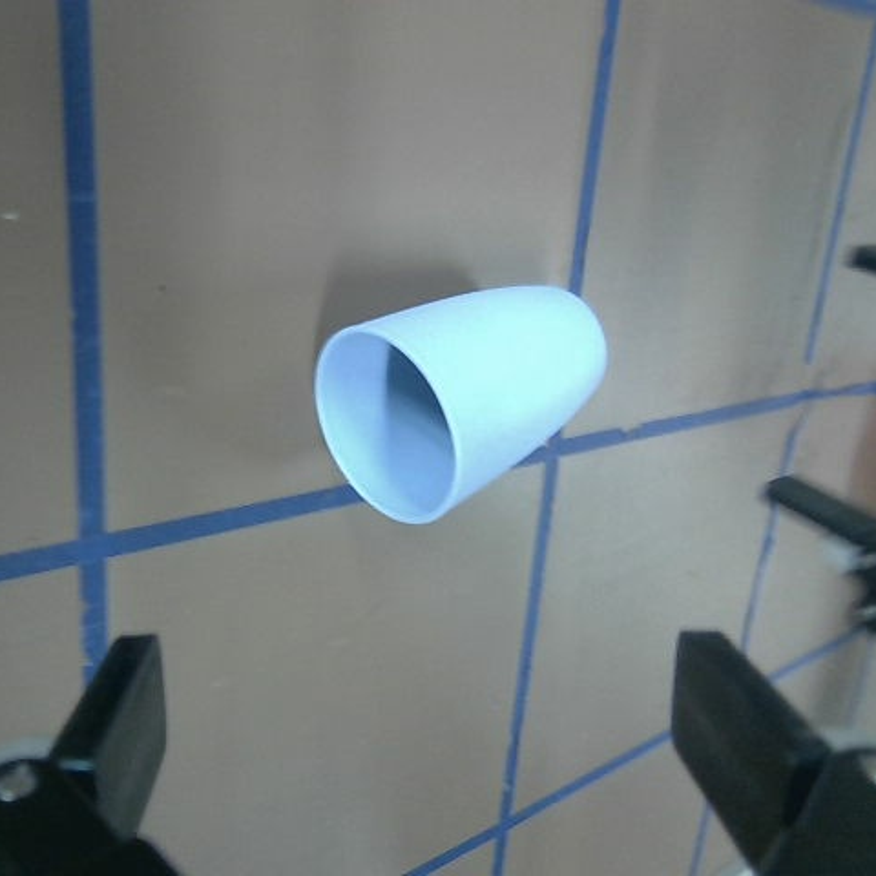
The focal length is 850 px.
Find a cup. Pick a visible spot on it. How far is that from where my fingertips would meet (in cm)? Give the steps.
Where the fingertips would meet: pixel (417, 642), depth ≈ 15.9 cm
Cup: pixel (444, 391), depth ≈ 28.7 cm
Forward = object depth - fingertip depth = 28.7 - 15.9 = 12.8 cm
Right of the fingertips ≈ 1.8 cm
Down from the fingertips ≈ -5.3 cm
Straight-line distance = sqrt(forward^2 + right^2 + down^2) = sqrt(12.8^2 + 1.8^2 + (-5.3)^2) = 14.0 cm
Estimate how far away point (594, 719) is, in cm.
53.4
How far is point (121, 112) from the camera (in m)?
0.27
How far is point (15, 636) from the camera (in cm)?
29.5
